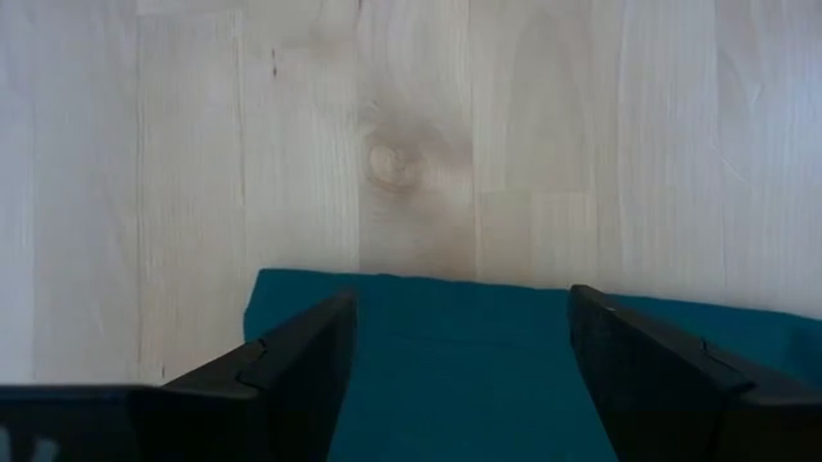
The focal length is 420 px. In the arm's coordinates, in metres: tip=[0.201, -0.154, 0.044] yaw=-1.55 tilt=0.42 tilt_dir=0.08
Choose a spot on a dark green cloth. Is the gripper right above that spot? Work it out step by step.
Dark green cloth: pixel (448, 372)
Going straight down, the gripper lands at: (445, 295)
Gap right in the image: about 0.000 m
Gap up in the image: about -0.027 m
Image right, in the arm's axes = (cos(yaw), sin(yaw)) = (cos(-1.55), sin(-1.55)) = (0.021, -1.000)
Image up, in the arm's axes = (-sin(yaw), cos(yaw)) = (1.000, 0.021)
Move = gap right * image right + gap up * image up = 0.000 * (0.021, -1.000) + (-0.027) * (1.000, 0.021) = (-0.027, -0.001) m
Target = tip + move = (0.201, -0.154) + (-0.027, -0.001) = (0.174, -0.155) m
Distance to move = sqrt((-0.027)^2 + (-0.001)^2) = 0.027 m
Lined up (within 0.02 m)? 0.027 >= 0.02, so no
